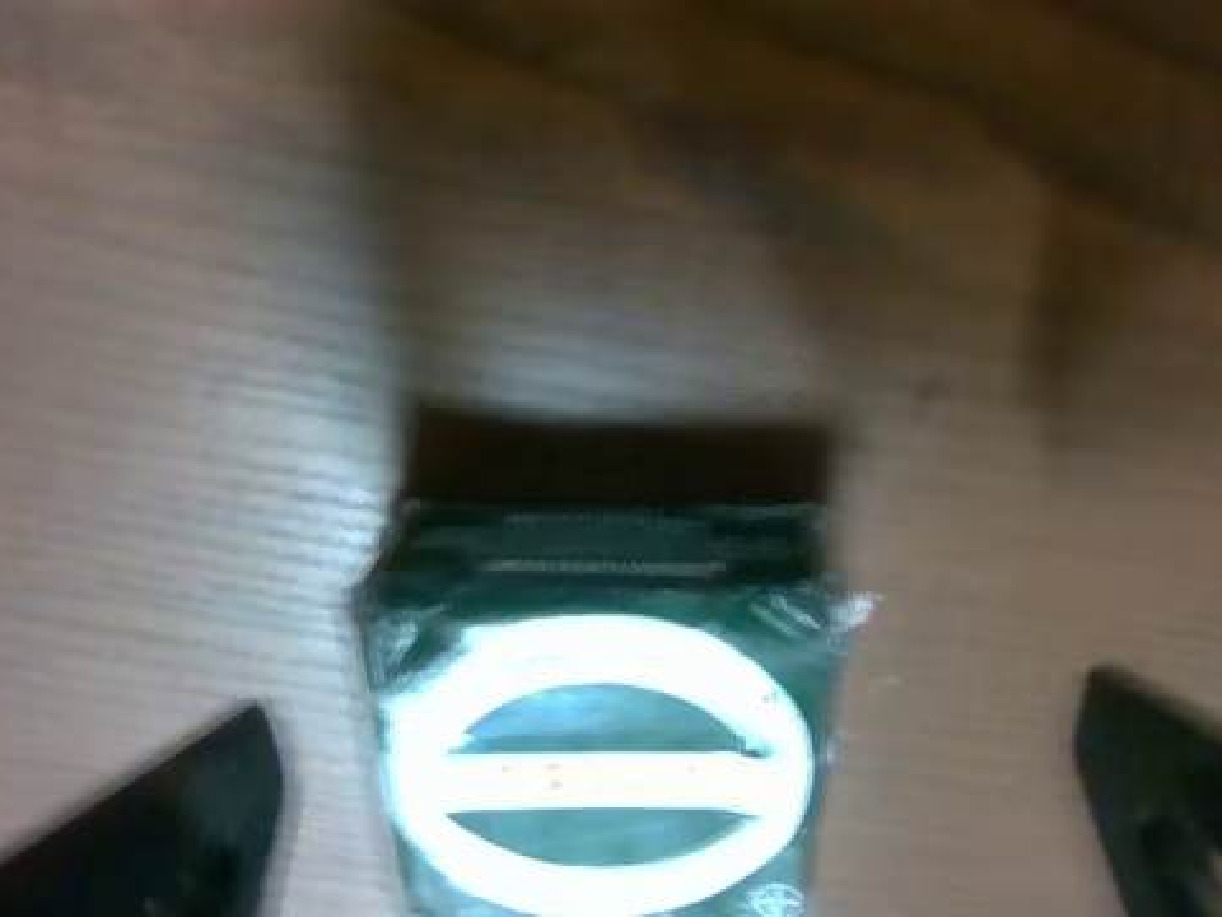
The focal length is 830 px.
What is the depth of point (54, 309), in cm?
11.0
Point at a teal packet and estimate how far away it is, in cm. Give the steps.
Pixel: (604, 648)
Edges: (374, 709), (830, 712)
Span in pixels = sqrt((830 - 374)^2 + (712 - 709)^2) = 456 px
True span ≈ 5.8 cm
Distance from the camera = focal length * true span / span in pixels = 830 * 5.8 / 456 = 10.6 cm
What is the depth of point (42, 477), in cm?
12.0
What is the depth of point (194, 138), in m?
0.101
